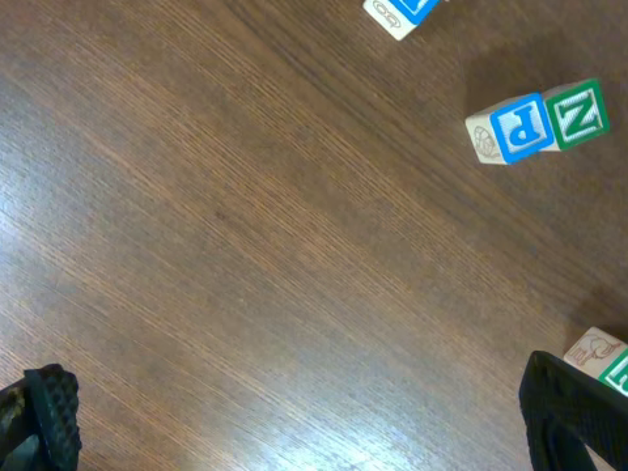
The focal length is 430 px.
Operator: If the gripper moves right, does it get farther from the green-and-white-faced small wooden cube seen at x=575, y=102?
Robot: no
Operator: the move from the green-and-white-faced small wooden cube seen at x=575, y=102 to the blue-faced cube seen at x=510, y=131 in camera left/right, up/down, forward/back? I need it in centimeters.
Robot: left: 3.3, down: 1.5, forward: 0.3
